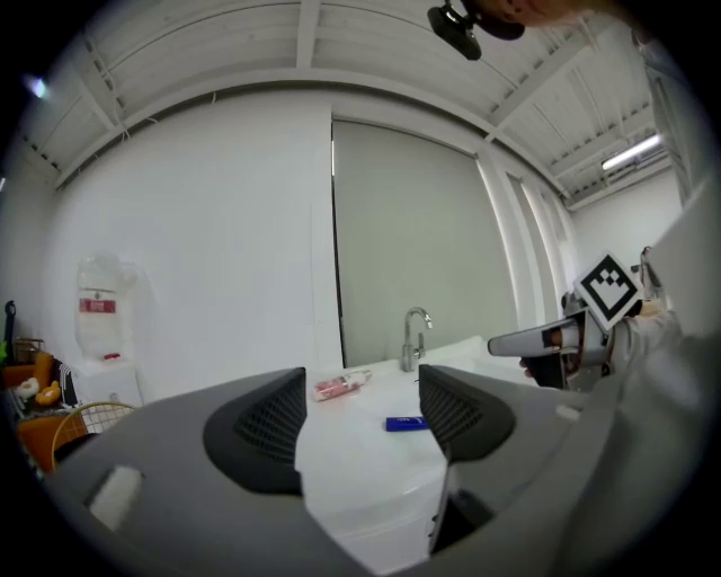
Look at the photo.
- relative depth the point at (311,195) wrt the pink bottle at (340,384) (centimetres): 18.9
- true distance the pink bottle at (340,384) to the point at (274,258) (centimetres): 52.3
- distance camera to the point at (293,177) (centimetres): 68.7
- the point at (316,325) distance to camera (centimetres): 62.1
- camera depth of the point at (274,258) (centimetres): 61.8
